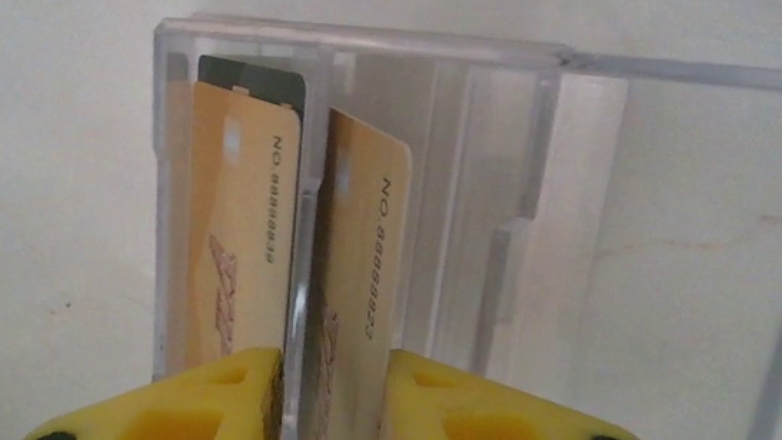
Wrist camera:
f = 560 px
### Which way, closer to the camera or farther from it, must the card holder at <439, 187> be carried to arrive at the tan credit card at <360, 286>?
Closer.

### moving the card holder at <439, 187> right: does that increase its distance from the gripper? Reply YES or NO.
YES.

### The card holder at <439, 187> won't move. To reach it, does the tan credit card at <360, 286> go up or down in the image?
Up.

